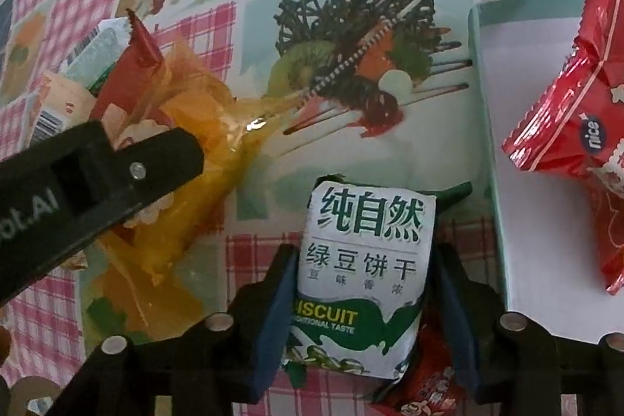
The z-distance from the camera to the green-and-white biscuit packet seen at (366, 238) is 4 inches.
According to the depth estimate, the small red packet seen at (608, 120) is 3 inches from the camera.
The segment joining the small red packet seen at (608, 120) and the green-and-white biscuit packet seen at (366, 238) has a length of 3 inches.
